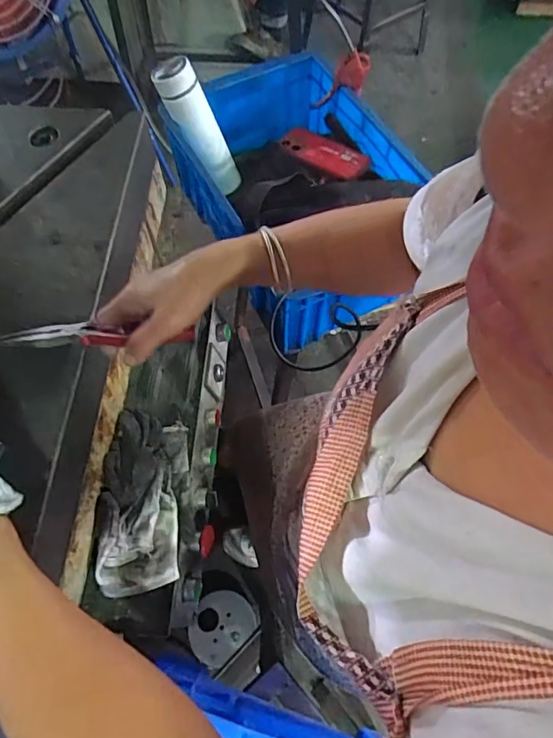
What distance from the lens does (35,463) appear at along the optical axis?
41.1 cm

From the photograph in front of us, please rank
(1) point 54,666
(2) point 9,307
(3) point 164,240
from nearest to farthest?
(1) point 54,666 → (2) point 9,307 → (3) point 164,240

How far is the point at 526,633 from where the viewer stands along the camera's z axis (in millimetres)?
157

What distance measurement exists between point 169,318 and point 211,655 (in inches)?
39.24

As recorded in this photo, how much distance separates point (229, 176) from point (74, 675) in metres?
0.790

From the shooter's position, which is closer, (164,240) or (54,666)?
(54,666)

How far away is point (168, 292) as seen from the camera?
0.394 m

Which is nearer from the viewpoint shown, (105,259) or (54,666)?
(54,666)

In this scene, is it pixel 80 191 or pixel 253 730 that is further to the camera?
pixel 80 191

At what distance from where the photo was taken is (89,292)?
50.0cm

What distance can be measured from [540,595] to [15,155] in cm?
63.3

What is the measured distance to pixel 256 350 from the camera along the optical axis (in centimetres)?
138.8

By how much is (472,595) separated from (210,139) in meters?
0.814

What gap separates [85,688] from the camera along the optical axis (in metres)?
0.261

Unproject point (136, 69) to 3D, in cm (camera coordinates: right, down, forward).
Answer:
(-50.4, -107.3, 175.4)

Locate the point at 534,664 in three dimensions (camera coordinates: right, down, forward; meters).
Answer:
(0.081, 0.093, 0.154)

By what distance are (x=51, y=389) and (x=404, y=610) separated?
349 millimetres

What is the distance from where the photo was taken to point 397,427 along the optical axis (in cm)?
25.0

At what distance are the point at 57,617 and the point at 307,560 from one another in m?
0.153

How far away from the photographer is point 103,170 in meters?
0.566

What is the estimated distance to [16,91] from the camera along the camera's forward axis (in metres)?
1.721

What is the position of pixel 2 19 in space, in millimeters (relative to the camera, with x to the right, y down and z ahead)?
(-641, -819, 1146)

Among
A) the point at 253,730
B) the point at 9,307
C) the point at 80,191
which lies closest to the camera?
the point at 253,730
